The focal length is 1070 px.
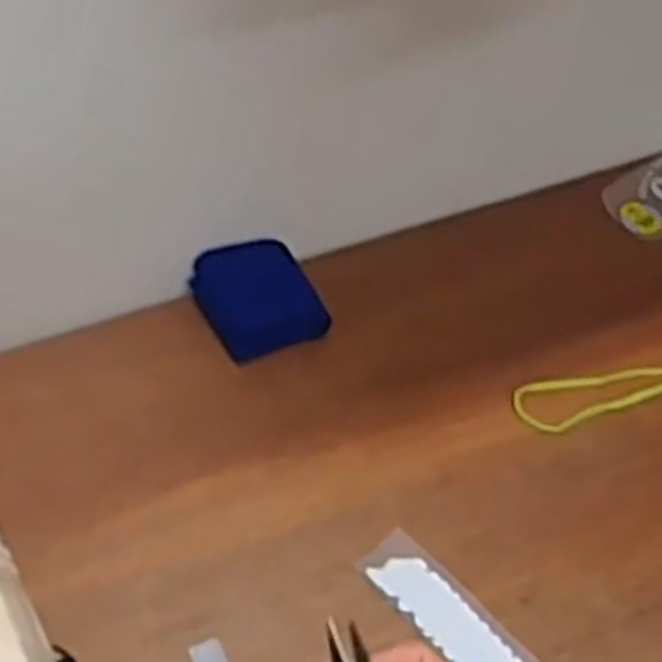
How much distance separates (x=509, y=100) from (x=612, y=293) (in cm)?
23.9

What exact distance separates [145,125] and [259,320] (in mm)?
213

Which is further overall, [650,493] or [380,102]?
[380,102]

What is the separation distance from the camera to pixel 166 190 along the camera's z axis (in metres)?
1.053

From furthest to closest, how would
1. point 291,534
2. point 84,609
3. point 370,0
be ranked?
point 370,0
point 291,534
point 84,609

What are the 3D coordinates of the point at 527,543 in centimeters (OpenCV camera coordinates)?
(17.6, 19.0, 94.1)

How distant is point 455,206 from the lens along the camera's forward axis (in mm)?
1232

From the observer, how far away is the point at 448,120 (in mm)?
1178

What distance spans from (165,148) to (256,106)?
99 millimetres

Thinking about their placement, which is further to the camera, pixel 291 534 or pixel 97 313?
pixel 97 313

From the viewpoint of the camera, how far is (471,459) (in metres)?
1.011

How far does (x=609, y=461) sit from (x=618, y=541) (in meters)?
0.091

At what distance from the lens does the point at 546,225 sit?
1.233 m

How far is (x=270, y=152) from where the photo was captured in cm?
109.5

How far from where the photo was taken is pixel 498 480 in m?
0.989

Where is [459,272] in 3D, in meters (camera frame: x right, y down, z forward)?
(0.140, -0.063, 1.171)

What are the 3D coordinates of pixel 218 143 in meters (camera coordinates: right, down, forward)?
(-0.108, -0.179, 1.059)

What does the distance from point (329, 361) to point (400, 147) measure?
25.4 cm

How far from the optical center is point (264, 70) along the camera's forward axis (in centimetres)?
104.1

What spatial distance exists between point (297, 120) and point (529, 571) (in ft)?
1.630

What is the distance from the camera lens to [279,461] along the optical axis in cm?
100.4

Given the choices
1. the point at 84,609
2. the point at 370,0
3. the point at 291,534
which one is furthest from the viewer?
the point at 370,0

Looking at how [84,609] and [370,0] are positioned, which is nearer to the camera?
[84,609]
